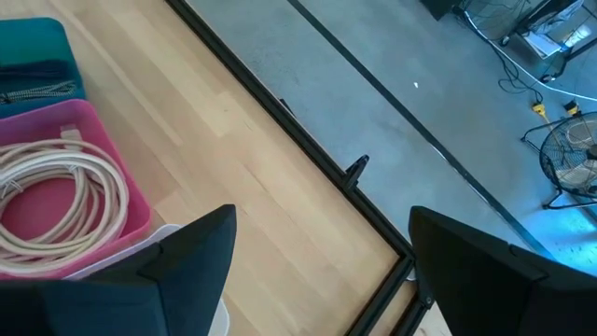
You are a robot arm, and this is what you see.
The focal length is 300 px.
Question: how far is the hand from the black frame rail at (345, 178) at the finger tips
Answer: roughly 40.2cm

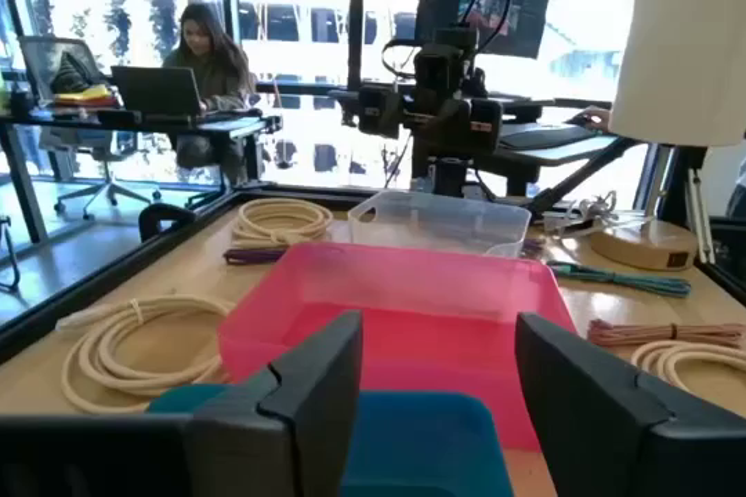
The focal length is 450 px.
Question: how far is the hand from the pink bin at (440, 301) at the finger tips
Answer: roughly 35.2cm

